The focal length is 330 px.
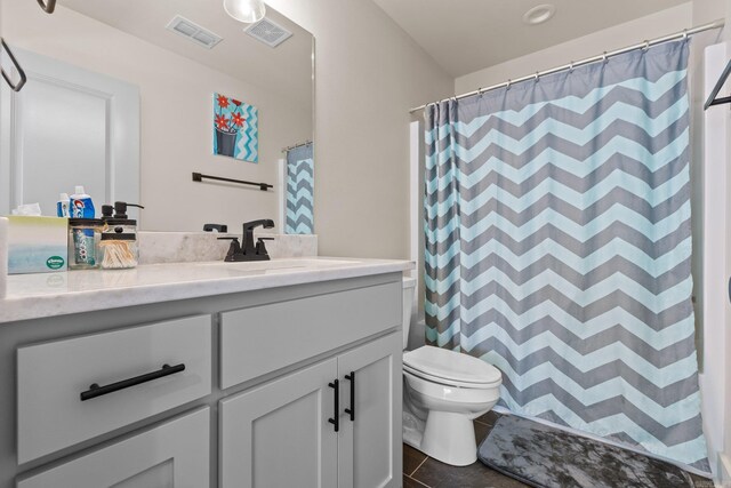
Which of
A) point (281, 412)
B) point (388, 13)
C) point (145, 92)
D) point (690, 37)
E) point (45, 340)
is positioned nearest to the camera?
point (45, 340)

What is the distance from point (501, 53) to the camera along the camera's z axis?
2.48 metres

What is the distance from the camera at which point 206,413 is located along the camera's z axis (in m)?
0.65

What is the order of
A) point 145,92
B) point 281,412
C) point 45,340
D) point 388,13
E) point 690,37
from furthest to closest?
point 388,13, point 690,37, point 145,92, point 281,412, point 45,340

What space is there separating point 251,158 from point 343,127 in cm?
61

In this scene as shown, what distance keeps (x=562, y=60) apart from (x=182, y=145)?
8.50 ft

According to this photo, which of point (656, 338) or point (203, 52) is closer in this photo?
point (203, 52)

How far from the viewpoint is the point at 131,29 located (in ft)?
3.45

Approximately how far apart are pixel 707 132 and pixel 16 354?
7.37ft

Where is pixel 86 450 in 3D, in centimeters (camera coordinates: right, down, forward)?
(-43, 32, 51)

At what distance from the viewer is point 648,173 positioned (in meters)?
1.54

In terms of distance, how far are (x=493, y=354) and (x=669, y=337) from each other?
79 cm

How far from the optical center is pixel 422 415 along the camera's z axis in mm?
1695

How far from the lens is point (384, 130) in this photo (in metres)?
2.10

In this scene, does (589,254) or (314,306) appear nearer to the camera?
(314,306)

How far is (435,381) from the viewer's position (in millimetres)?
1494

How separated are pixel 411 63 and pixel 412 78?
10 cm

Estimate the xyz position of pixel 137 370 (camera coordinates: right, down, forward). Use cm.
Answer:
(-38, 21, 56)

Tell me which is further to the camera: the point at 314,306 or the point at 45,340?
the point at 314,306

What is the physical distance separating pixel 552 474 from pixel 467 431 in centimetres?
36

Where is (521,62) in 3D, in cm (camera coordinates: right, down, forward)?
(120, -140, 255)

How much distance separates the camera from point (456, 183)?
6.85 feet

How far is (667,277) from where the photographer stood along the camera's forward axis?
1484 millimetres
